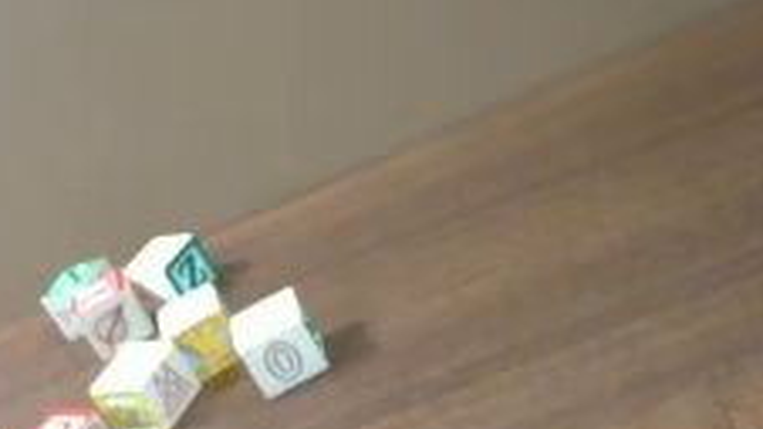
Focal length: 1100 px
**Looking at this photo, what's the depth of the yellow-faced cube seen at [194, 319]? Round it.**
That's 50 cm.

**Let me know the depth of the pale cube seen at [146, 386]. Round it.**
Depth: 47 cm.

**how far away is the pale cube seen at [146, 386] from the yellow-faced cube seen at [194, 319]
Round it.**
4 cm or so.

